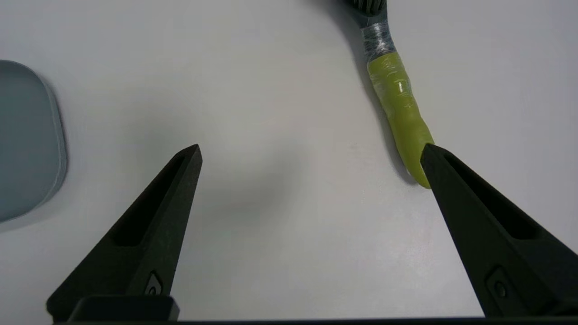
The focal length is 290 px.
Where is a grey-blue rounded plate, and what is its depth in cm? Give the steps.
Pixel: (26, 140)
Opposite edges: (34, 71), (34, 208)
Span in the image = 208 − 71 = 137 px
True span ≈ 11.6 cm
Depth = focal length × true span ÷ span in the image = 290 × 11.6 ÷ 137 = 24.6 cm
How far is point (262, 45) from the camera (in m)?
0.266
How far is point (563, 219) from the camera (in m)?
0.243
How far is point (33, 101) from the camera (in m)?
0.252
